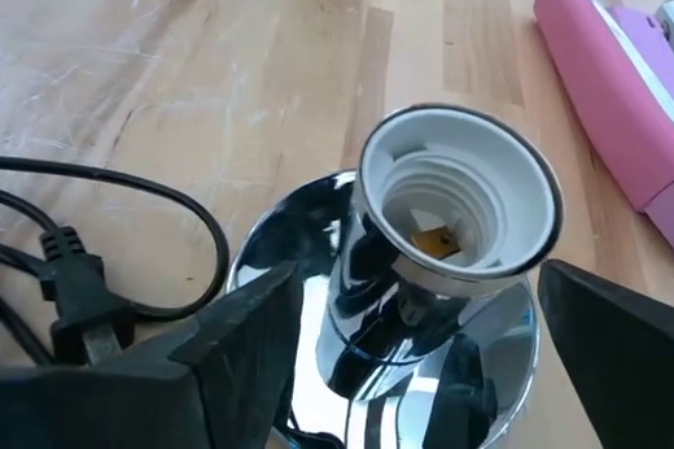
### How much lateral travel brings the tool tip in line with the silvery socket at (454, 242) in mm?
7 mm right

### gripper cam: up or down to line up with the silvery socket at (454, 242)?
up

